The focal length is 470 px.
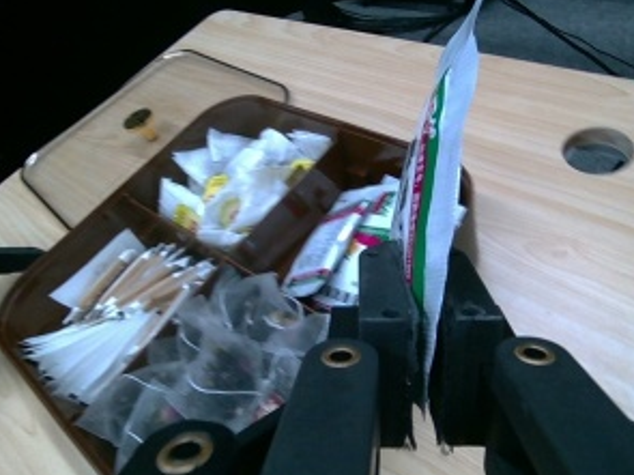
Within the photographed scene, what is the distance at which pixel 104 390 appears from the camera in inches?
10.68

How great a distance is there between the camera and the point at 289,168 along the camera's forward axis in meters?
0.352

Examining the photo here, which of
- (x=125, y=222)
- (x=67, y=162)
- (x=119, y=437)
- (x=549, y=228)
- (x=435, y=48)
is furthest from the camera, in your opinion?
(x=67, y=162)

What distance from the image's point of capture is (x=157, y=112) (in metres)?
0.553

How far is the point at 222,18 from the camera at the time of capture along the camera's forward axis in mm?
655

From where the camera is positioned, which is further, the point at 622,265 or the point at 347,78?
the point at 347,78

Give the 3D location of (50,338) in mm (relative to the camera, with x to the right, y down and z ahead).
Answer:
(-178, 68, 334)

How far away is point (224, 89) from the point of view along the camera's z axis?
538mm

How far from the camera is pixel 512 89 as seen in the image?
0.394 m

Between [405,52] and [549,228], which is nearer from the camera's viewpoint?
[549,228]

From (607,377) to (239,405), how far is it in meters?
0.198

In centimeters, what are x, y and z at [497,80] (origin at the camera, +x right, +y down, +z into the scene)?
(16.3, -14.2, 40.7)

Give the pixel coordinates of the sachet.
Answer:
(441,162)

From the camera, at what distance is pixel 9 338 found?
12.96 inches

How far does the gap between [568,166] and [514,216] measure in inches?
2.32

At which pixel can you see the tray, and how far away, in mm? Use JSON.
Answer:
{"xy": [24, 304], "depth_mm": 347}

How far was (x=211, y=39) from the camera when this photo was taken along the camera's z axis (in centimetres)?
62.3

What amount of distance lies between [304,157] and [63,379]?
21.7 cm

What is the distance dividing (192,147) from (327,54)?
0.207 metres
